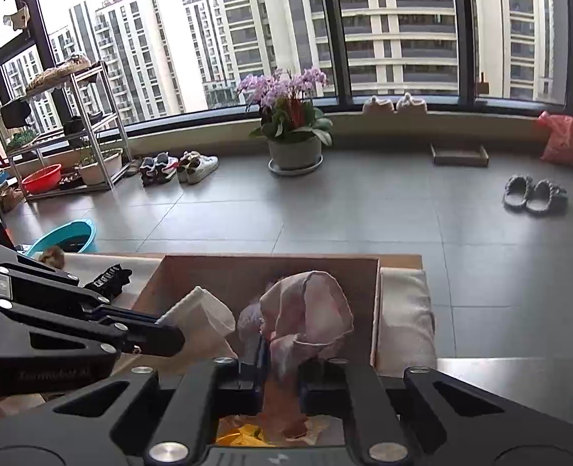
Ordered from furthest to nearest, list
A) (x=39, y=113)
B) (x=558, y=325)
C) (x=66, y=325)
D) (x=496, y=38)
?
(x=39, y=113) > (x=496, y=38) > (x=558, y=325) > (x=66, y=325)

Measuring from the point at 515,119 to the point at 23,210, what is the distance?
3.264 metres

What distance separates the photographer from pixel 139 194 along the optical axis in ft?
6.487

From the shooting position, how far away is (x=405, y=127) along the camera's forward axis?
184.9cm

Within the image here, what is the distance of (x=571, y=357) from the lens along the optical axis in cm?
73.1

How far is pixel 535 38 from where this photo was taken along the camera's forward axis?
1473 mm

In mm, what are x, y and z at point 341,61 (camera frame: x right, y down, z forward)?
(296, -917, 1828)

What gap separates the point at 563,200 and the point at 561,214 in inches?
2.98

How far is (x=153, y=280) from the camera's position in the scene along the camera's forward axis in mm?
316

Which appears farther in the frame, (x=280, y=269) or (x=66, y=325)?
(x=280, y=269)

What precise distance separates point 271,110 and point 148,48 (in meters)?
1.015

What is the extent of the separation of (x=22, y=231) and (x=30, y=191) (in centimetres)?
51.5

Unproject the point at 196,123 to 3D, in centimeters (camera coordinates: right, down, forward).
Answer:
(-54.7, -67.5, 217.2)

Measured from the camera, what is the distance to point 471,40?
5.099ft

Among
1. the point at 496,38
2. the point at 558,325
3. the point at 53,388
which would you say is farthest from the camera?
the point at 496,38

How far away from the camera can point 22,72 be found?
7.158 feet

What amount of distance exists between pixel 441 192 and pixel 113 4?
86.72 inches

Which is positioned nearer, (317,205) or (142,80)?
(317,205)

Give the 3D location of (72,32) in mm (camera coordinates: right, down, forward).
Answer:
(-1458, -1413, 1985)

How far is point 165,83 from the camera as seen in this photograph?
7.079ft

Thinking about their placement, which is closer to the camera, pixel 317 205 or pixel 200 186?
pixel 317 205

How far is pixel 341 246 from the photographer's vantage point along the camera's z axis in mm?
1292

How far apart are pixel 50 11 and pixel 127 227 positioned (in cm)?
182.3
